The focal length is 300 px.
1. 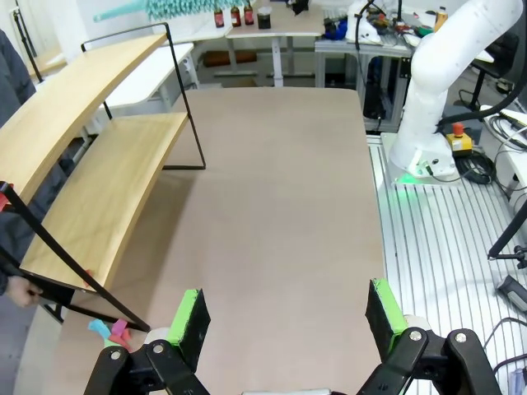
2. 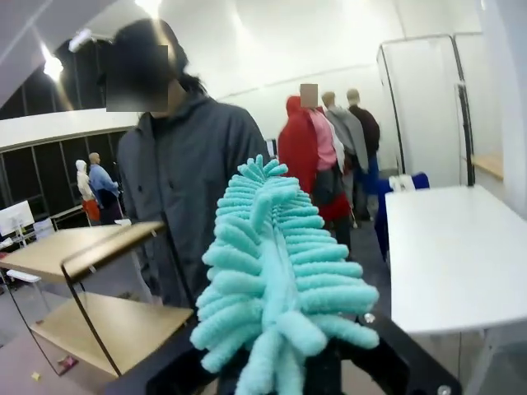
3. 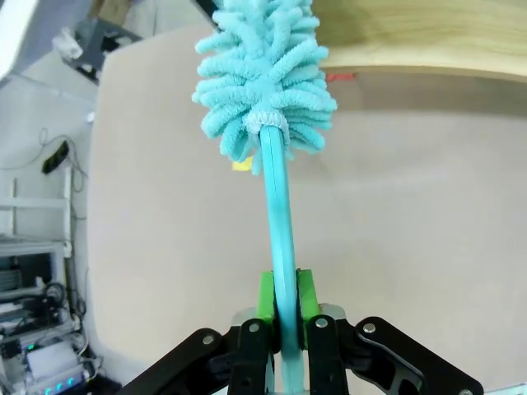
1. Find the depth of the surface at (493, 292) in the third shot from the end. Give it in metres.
0.562
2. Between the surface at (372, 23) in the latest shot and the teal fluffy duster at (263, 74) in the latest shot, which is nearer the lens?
teal fluffy duster at (263, 74) in the latest shot
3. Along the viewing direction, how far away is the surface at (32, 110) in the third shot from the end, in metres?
0.328
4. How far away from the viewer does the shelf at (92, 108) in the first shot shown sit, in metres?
0.305
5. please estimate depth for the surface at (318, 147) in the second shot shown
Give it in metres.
2.343
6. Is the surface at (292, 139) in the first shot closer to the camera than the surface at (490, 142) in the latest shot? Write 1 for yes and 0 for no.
0
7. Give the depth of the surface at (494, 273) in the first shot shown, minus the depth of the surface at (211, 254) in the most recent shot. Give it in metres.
0.165
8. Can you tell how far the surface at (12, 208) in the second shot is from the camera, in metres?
4.080
